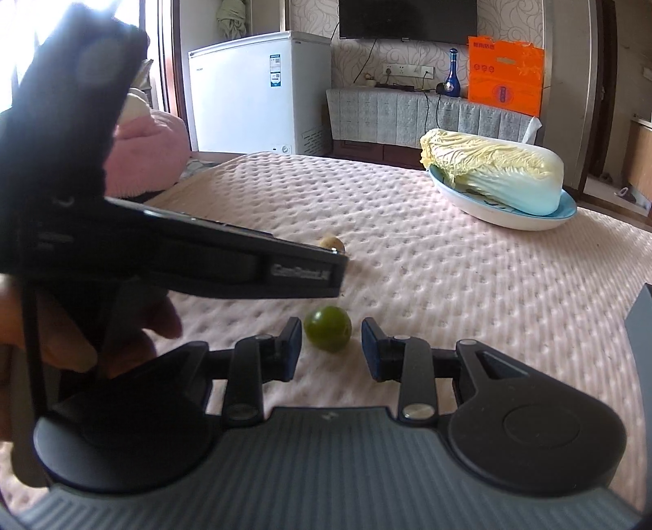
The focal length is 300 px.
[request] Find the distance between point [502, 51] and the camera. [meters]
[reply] About 1.065 meters
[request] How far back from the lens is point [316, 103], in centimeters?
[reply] About 173.9 centimeters
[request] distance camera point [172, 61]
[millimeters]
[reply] About 1588 millimeters
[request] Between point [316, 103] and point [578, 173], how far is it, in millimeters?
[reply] About 1805 millimeters
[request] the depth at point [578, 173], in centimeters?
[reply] About 146.6 centimeters
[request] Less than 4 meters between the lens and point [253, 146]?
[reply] Yes
